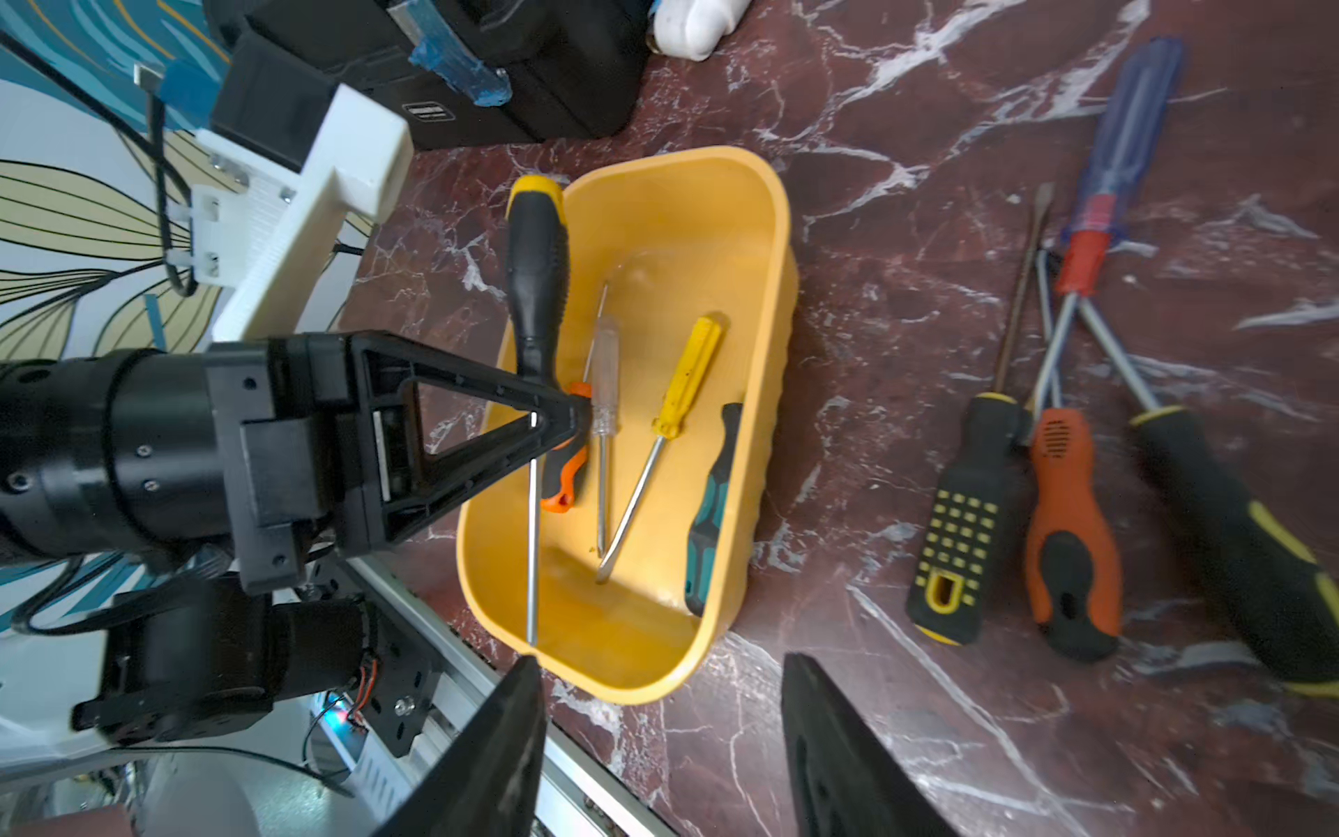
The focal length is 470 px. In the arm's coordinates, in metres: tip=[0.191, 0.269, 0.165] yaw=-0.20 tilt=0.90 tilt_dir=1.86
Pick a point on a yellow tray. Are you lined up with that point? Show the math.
Yellow tray: at (676, 222)
Going straight down, the gripper lands at: (827, 618)
Gap right in the image ≈ -0.063 m
Gap up in the image ≈ 0.208 m
Image right, in the arm's axes = (cos(yaw), sin(yaw)) = (cos(-0.20), sin(-0.20)) = (0.980, -0.199)
Image up, in the arm's axes = (-sin(yaw), cos(yaw)) = (0.199, 0.980)
Move = gap right · image right + gap up · image up = -0.063 · (0.980, -0.199) + 0.208 · (0.199, 0.980) = (-0.020, 0.216) m
New position = tip + move = (0.191, 0.269) + (-0.020, 0.216) = (0.171, 0.485) m
Length of the move = √((-0.020)² + 0.216²) = 0.217 m
Lined up (within 0.02 m)? 0.217 ≥ 0.02, so no
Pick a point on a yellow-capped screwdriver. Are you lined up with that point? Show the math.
Yellow-capped screwdriver: at (694, 358)
Going straight down, the gripper lands at: (827, 618)
Gap right in the image ≈ -0.055 m
Gap up in the image ≈ 0.126 m
Image right, in the arm's axes = (cos(yaw), sin(yaw)) = (cos(-0.20), sin(-0.20)) = (0.980, -0.199)
Image up, in the arm's axes = (-sin(yaw), cos(yaw)) = (0.199, 0.980)
Move = gap right · image right + gap up · image up = -0.055 · (0.980, -0.199) + 0.126 · (0.199, 0.980) = (-0.029, 0.134) m
New position = tip + move = (0.191, 0.269) + (-0.029, 0.134) = (0.162, 0.403) m
Length of the move = √((-0.029)² + 0.134²) = 0.137 m
Lined up (within 0.02 m)? 0.137 ≥ 0.02, so no
